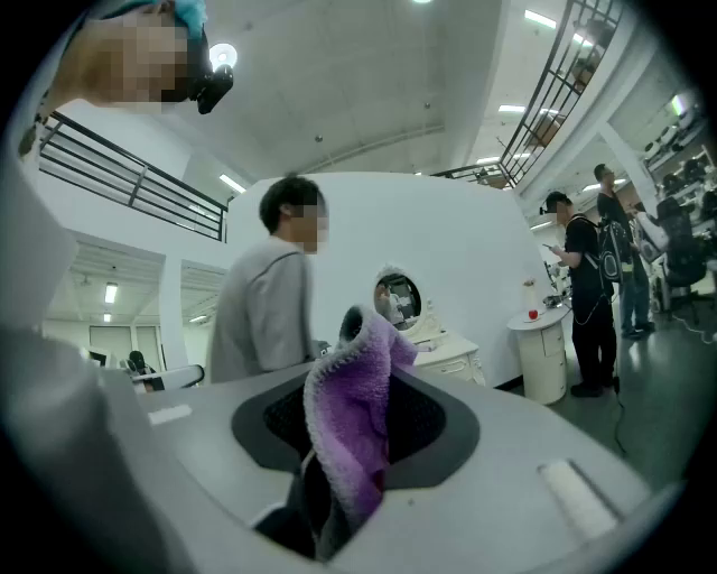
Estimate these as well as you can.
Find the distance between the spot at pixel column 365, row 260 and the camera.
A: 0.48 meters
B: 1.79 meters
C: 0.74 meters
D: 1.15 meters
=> B
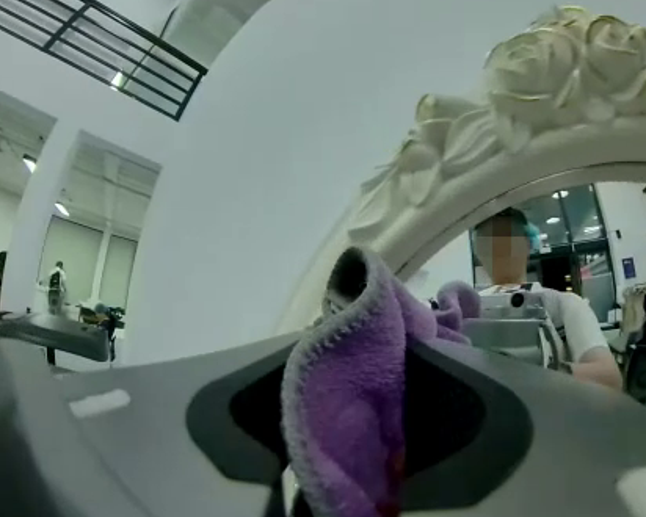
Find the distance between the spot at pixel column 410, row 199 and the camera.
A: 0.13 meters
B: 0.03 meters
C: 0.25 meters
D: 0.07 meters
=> A
